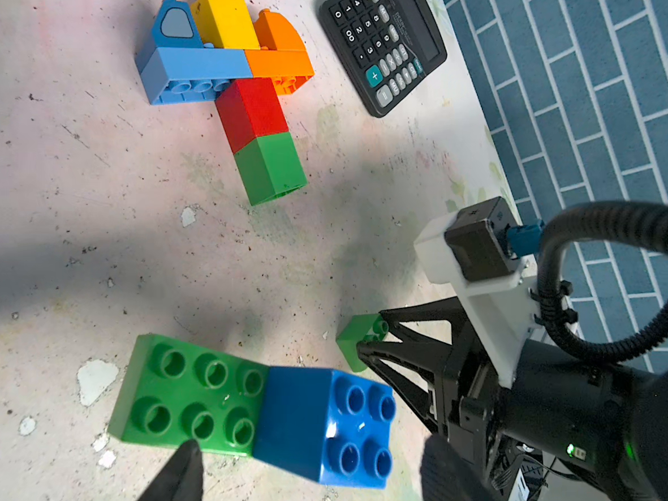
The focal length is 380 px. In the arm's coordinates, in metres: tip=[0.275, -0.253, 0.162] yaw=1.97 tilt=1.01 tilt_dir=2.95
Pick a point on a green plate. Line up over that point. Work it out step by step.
Green plate: at (189, 394)
Spot straight below the gripper: (215, 419)
Offset right in the picture ≈ -0.009 m
Offset up in the picture ≈ 0.007 m
Picture right, in the arm's axes = (cos(yaw), sin(yaw)) = (cos(1.97), sin(1.97)) = (-0.389, 0.921)
Picture up, in the arm's axes = (-sin(yaw), cos(yaw)) = (-0.921, -0.389)
Move = offset right × picture right + offset up × picture up = -0.009 × (-0.389, 0.921) + 0.007 × (-0.921, -0.389) = (-0.003, -0.011) m
Goal = tip + move = (0.275, -0.253) + (-0.003, -0.011) = (0.272, -0.264) m
Length of the move = √((-0.003)² + (-0.011)²) = 0.011 m
Lined up to begin with (within 0.02 m)? 0.011 < 0.02, so yes
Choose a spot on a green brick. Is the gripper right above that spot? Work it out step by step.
Green brick: at (268, 167)
Spot straight below the gripper: (215, 419)
Offset right in the picture ≈ 0.062 m
Offset up in the picture ≈ 0.132 m
Picture right, in the arm's axes = (cos(yaw), sin(yaw)) = (cos(1.97), sin(1.97)) = (-0.389, 0.921)
Picture up, in the arm's axes = (-sin(yaw), cos(yaw)) = (-0.921, -0.389)
Move = offset right × picture right + offset up × picture up = 0.062 × (-0.389, 0.921) + 0.132 × (-0.921, -0.389) = (-0.146, 0.006) m
Goal = tip + move = (0.275, -0.253) + (-0.146, 0.006) = (0.129, -0.247) m
Length of the move = √((-0.146)² + 0.006²) = 0.146 m
Lined up (within 0.02 m)? 0.146 ≥ 0.02, so no
